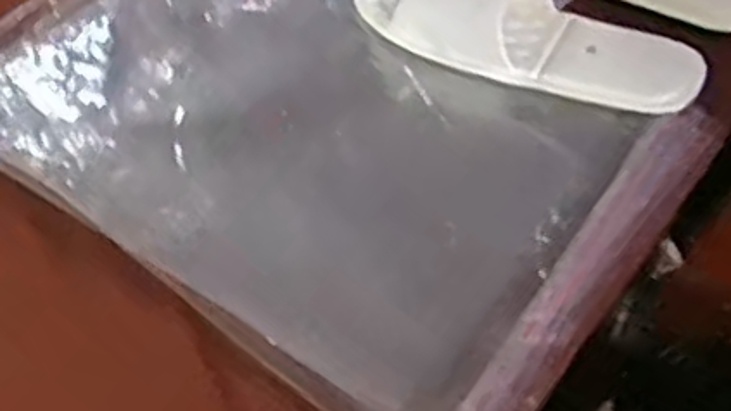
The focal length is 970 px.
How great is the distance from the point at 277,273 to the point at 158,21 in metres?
0.22

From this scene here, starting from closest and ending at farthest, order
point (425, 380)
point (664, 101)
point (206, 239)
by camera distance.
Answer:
1. point (425, 380)
2. point (206, 239)
3. point (664, 101)

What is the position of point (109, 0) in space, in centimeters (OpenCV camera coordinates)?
(-17.0, -13.6, 63.3)

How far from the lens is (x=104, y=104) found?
23.11 inches

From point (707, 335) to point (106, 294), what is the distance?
61.6cm

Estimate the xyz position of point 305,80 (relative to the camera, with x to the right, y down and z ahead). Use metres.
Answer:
(-0.039, -0.081, 0.623)

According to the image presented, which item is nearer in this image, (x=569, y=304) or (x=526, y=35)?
(x=569, y=304)

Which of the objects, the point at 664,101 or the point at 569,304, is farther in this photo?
the point at 664,101

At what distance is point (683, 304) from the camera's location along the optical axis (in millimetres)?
948

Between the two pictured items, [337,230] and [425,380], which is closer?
[425,380]

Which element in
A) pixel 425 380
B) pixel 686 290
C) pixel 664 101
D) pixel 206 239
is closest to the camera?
pixel 425 380

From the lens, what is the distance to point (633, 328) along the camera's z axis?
36.89 inches

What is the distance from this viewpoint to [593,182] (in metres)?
0.57

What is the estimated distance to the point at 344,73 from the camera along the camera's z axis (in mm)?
628

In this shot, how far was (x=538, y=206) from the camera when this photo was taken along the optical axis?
1.833ft

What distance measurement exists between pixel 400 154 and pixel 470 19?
0.366ft

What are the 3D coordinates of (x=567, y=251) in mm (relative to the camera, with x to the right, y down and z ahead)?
(110, 25, 545)

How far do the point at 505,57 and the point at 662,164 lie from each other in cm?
11.7

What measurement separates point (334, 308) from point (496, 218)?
0.360 feet

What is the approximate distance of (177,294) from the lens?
0.51 metres

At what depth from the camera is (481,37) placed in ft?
2.05

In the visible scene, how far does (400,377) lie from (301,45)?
0.839 ft

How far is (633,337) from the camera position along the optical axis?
3.064ft
